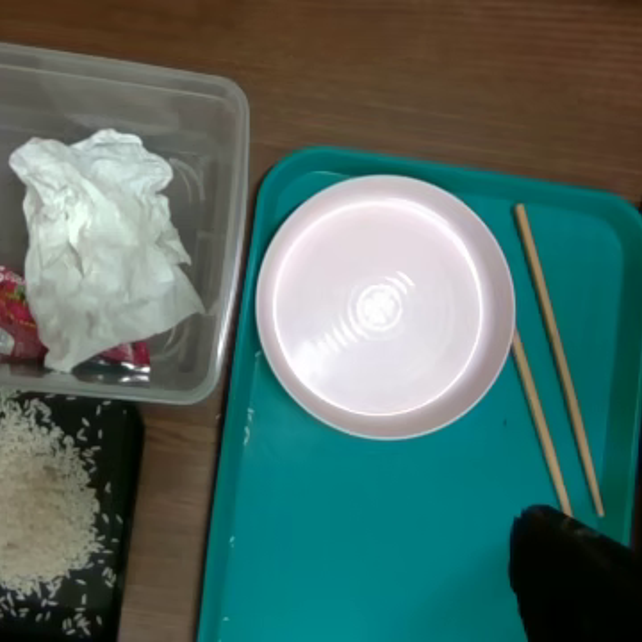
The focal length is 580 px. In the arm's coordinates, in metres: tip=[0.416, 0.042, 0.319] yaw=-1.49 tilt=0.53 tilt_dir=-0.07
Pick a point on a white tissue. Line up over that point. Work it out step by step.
White tissue: pixel (111, 293)
Going straight down, the gripper lands at: (195, 400)
Gap right in the picture ≈ -0.056 m
Gap up in the picture ≈ 0.072 m
Picture right, in the arm's axes = (cos(yaw), sin(yaw)) = (cos(-1.49), sin(-1.49)) = (0.081, -0.997)
Picture up, in the arm's axes = (-sin(yaw), cos(yaw)) = (0.997, 0.081)
Move = gap right * picture right + gap up * picture up = -0.056 * (0.081, -0.997) + 0.072 * (0.997, 0.081) = (0.067, 0.062) m
Goal = tip + move = (0.416, 0.042) + (0.067, 0.062) = (0.483, 0.104) m
Distance to move = sqrt(0.067^2 + 0.062^2) = 0.091 m
Lined up to begin with (within 0.02 m)? 0.091 >= 0.02, so no
